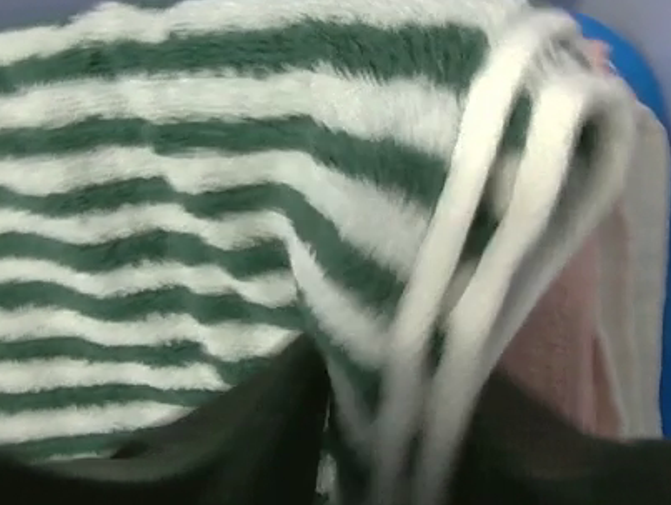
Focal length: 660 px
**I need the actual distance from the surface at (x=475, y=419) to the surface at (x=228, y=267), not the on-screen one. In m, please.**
That's roughly 0.117 m.

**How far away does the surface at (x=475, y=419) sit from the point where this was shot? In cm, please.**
Approximately 9.4 cm.

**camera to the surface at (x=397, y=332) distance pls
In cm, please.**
I'd estimate 9.7 cm.

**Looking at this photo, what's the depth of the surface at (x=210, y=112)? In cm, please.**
Close to 18.1 cm.

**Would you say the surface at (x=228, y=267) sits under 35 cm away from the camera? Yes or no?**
yes

